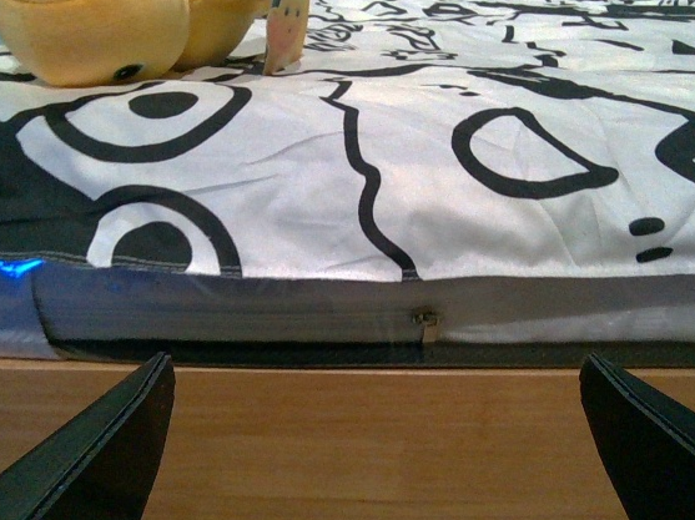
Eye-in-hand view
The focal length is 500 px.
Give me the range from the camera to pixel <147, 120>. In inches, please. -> around 9 inches
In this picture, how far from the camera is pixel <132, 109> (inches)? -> around 9 inches
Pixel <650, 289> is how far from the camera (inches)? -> around 8 inches
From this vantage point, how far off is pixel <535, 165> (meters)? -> around 0.22 meters
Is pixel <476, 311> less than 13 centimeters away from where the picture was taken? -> no
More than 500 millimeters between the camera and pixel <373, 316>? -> no
